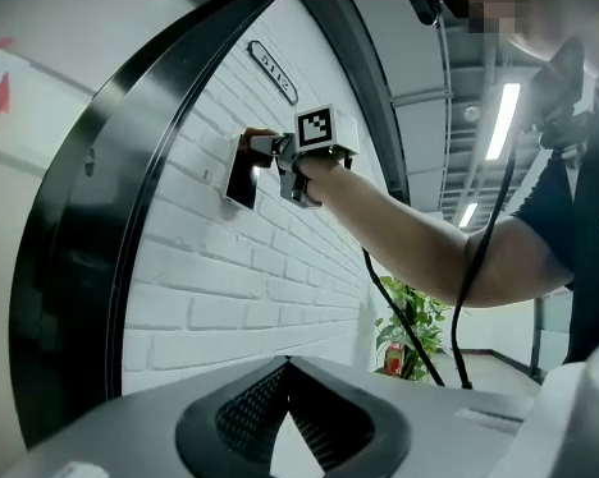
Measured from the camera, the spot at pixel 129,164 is 18.6 centimetres away.
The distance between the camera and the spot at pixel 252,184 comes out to 40.0 centimetres.
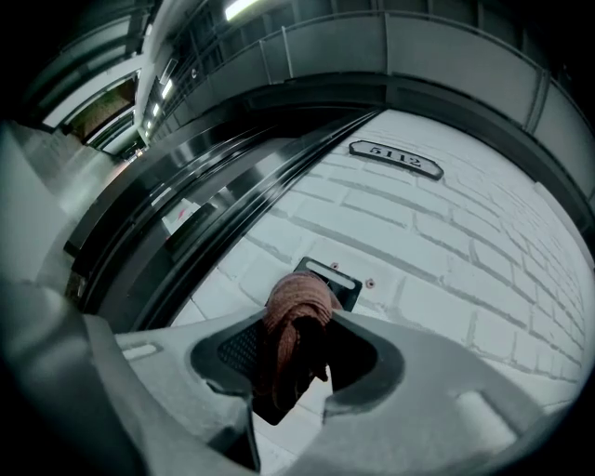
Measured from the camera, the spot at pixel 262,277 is 17.8 centimetres away.
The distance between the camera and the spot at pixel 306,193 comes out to 26.2 centimetres.
